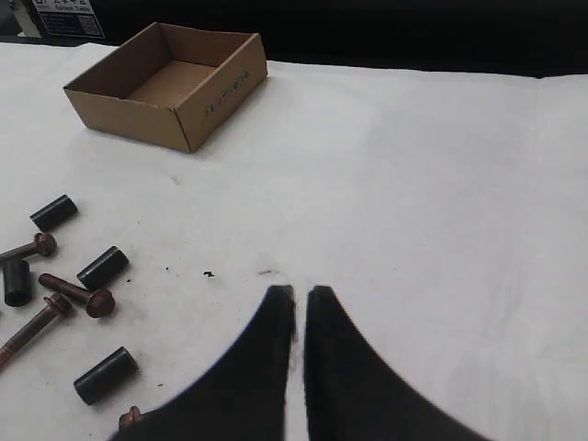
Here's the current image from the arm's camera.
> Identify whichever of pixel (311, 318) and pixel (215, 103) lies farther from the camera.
The farther one is pixel (215, 103).
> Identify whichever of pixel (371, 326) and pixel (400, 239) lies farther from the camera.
The farther one is pixel (400, 239).
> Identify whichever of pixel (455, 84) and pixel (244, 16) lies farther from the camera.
The farther one is pixel (244, 16).
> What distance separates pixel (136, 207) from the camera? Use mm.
Estimated at 407 mm.
